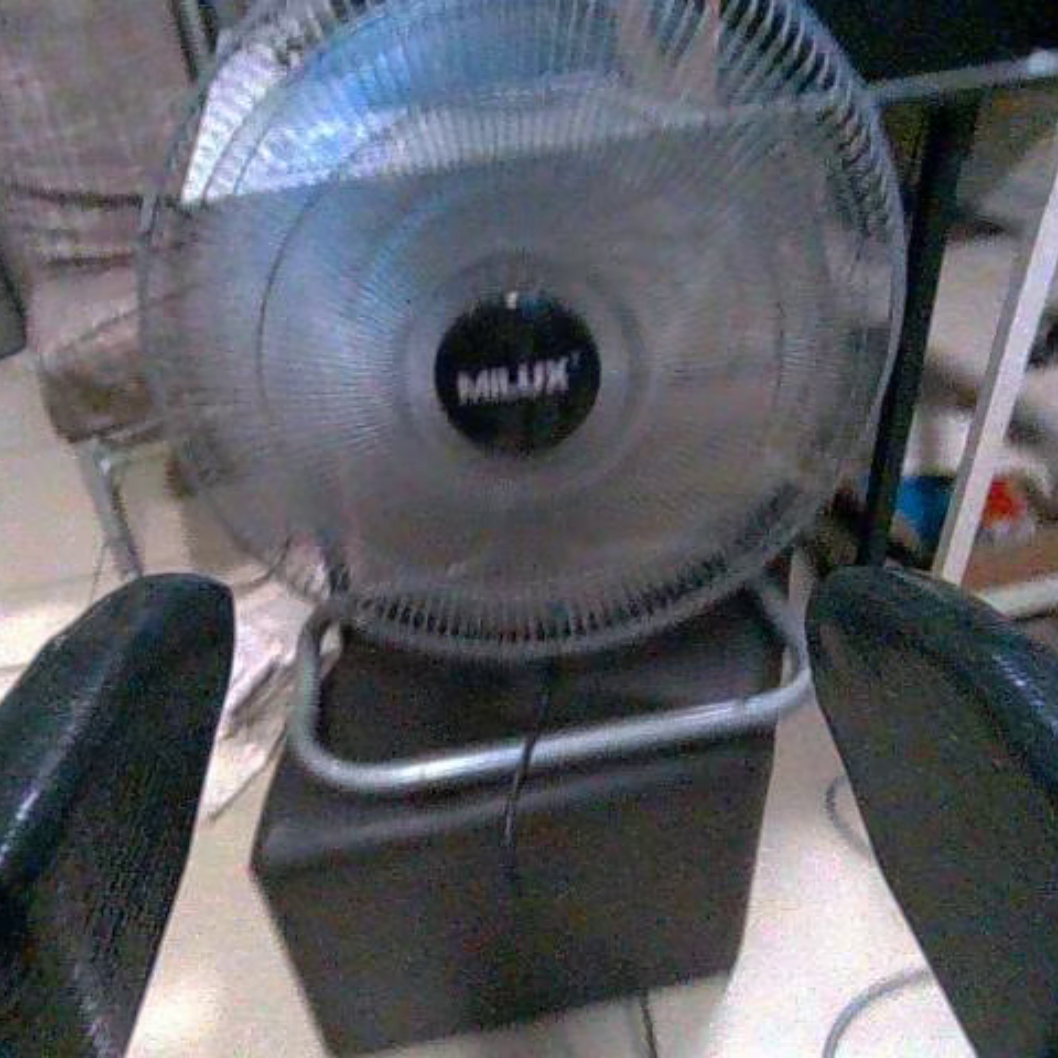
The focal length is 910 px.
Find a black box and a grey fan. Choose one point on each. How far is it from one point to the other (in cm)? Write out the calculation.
Black box: pixel (525, 860), depth ≈ 63.3 cm
Grey fan: pixel (523, 331), depth ≈ 47.4 cm
Difference in the image plane ≈ 33.6 cm
Depth difference = 63.3 - 47.4 = 15.9 cm
Straight-line distance = √(difference in the image plane² + depth difference²) = √(33.6² + 15.9²) = 37.2 cm
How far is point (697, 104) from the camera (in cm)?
46.4
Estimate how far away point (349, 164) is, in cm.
46.6
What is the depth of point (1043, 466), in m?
1.087
